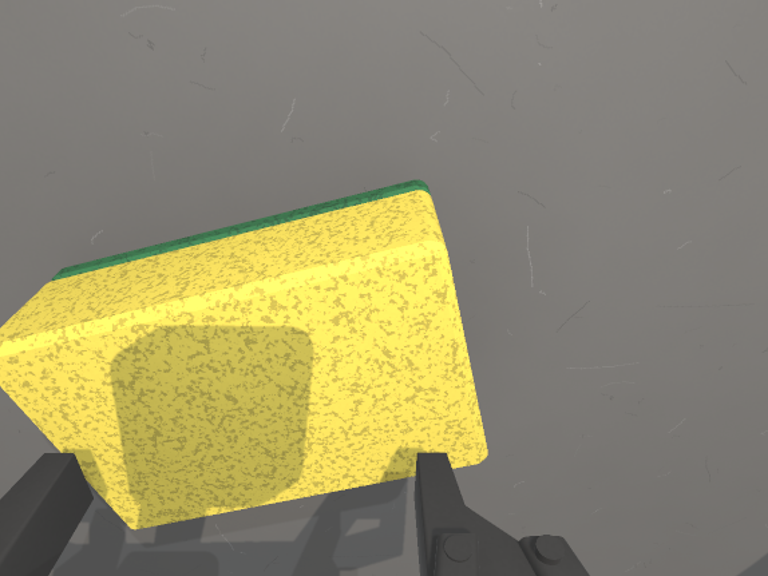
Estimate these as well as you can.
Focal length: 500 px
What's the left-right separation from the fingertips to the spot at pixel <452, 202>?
Right 5 cm.

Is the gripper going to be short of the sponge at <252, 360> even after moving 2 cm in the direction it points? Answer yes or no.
No.

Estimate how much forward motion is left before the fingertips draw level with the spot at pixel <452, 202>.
Approx. 5 cm.

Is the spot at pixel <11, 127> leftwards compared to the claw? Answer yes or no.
Yes.

